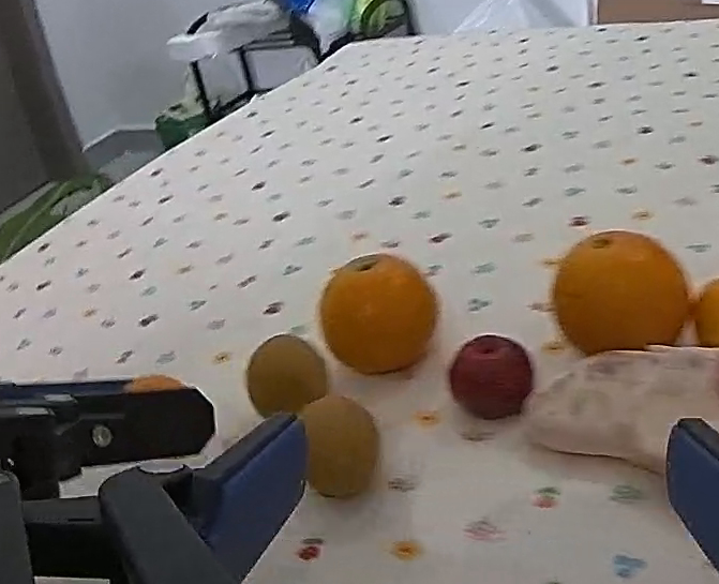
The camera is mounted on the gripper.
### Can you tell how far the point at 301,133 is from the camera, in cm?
48.5cm

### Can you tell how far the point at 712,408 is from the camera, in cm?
18.7cm

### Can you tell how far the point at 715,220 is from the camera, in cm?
29.2cm

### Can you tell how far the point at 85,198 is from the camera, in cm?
260.3cm

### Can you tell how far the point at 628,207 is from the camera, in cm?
31.6cm

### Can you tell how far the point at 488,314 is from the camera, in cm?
27.9cm

